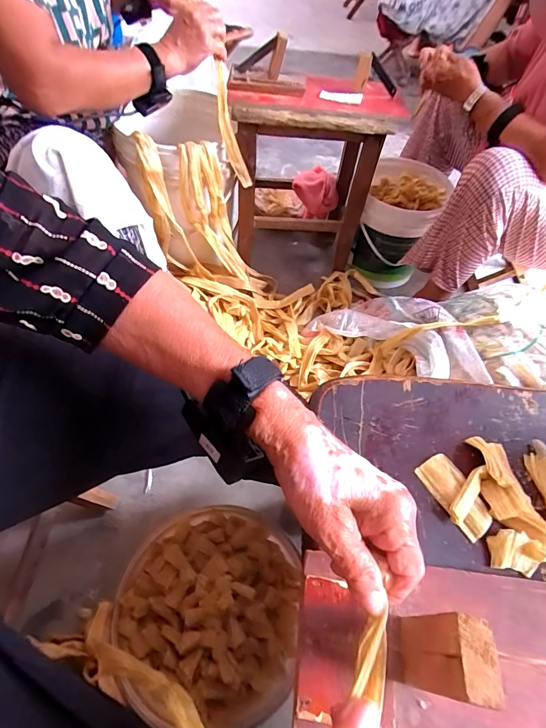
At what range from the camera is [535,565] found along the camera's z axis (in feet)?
1.099

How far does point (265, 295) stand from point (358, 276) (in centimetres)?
27.8

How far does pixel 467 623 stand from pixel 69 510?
69.4 centimetres

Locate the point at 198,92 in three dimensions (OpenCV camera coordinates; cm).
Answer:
(-17.7, -64.3, 92.3)

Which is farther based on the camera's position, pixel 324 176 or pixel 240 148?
pixel 324 176

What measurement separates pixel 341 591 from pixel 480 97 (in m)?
0.914

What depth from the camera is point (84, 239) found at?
0.849 feet

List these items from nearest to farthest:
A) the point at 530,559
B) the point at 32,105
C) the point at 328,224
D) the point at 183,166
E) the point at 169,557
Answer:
the point at 530,559, the point at 169,557, the point at 32,105, the point at 183,166, the point at 328,224

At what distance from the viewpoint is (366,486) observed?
0.767 ft

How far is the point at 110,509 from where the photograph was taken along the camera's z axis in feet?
2.376

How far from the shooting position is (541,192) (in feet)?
2.454

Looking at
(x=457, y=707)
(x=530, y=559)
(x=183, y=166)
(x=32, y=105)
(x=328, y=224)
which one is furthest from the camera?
(x=328, y=224)

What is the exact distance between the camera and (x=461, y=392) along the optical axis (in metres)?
0.435

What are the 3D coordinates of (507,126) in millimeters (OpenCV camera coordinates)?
(452, -459, 752)

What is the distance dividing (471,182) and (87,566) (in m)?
1.012

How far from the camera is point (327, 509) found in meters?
0.228

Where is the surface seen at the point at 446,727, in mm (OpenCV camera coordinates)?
(115, 242, 259)

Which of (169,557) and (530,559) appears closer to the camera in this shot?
(530,559)

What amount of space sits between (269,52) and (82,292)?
0.727m

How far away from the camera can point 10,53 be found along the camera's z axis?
54.2cm

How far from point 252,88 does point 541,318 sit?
0.727 metres

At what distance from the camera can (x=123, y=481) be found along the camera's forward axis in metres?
0.764

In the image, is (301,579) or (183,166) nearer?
(301,579)
